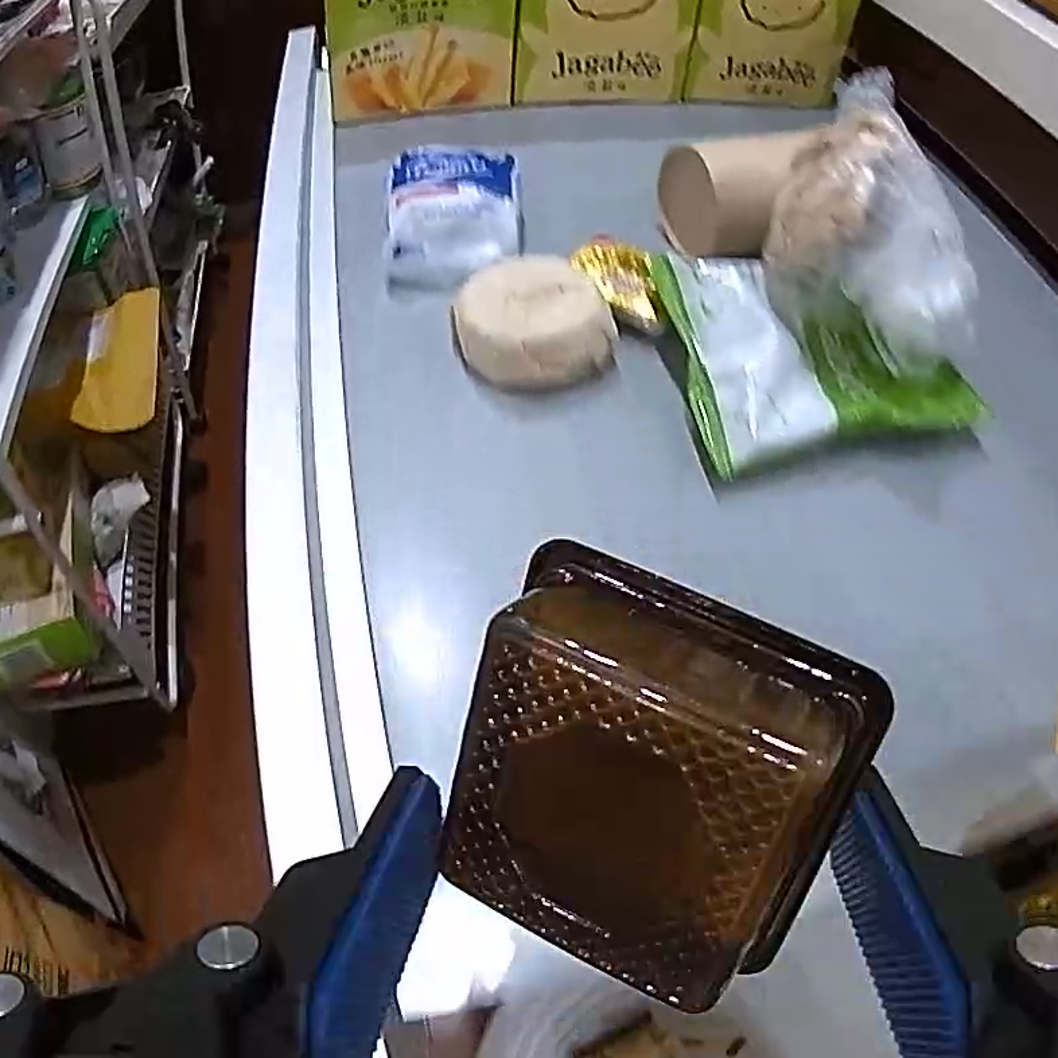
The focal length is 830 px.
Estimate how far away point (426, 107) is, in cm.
39.6
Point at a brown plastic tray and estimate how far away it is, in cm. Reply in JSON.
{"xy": [654, 797], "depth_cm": 9.7}
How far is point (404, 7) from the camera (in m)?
0.340
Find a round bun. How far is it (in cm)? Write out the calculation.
Position in the image: (533, 326)
Edges: (454, 334), (610, 313)
Span in pixels = √((610 − 454)² + (334 − 313)²) = 157 px
Physical span ≈ 5.5 cm
Distance = focal length × physical span / span in pixels = 830 × 5.5 / 157 = 29.1 cm
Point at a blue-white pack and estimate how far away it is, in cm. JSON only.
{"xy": [452, 205], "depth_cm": 29.6}
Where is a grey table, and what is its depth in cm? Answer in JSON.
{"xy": [910, 548], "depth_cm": 26.8}
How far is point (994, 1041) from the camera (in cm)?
6.5
